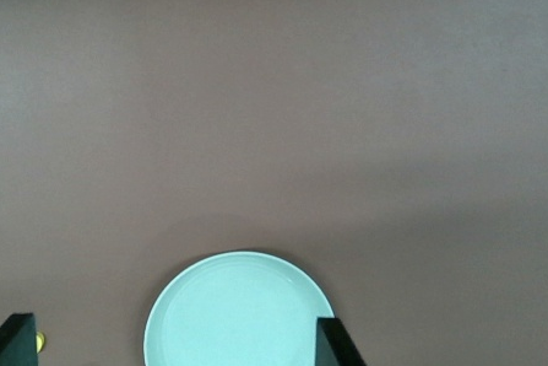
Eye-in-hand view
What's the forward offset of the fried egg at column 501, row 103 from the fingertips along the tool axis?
I can't tell, because I don't see any fried egg.
